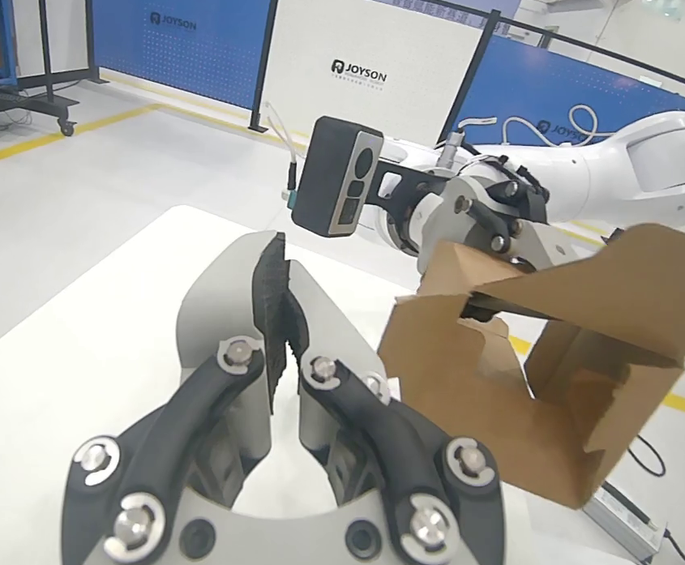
Operator: Looking at this photo, would you say the point at <613, 506> is nearer to the camera than the point at <169, 122>? (Y/N)
Robot: Y
Operator: farther from camera: the point at <105, 515> than the point at <615, 23>? (Y/N)
Robot: N
Operator: Can you tell me which is farther away, the point at <456, 520> or the point at <83, 60>?
Robot: The point at <83, 60>
Operator: 5 metres — is the point at <256, 203> closer than that to the camera? (Y/N)
Robot: Y
Operator: How much distance lies between the point at <615, 23> and the point at <456, 520>, point to point (m)?
Robot: 6.89 metres
